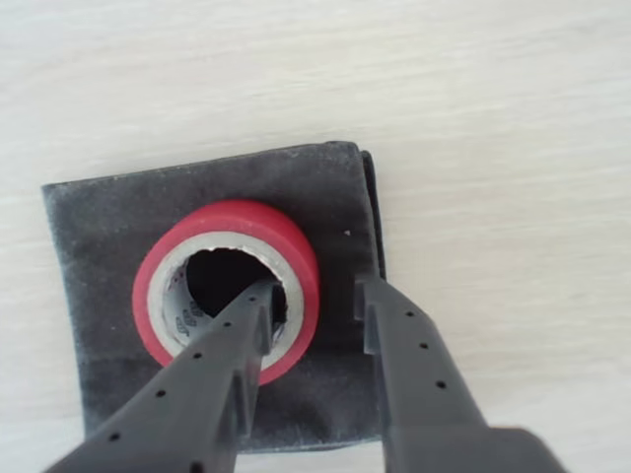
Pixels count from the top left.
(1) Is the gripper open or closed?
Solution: It's open.
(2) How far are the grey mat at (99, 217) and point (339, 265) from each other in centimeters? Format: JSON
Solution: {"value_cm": 8.2}
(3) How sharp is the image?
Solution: Slightly soft and blurry.
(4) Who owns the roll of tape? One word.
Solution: Unknown
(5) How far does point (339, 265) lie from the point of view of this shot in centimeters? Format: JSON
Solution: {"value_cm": 16.4}
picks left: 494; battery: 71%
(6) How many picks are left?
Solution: 494 picks
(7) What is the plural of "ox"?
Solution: It's "oxen".
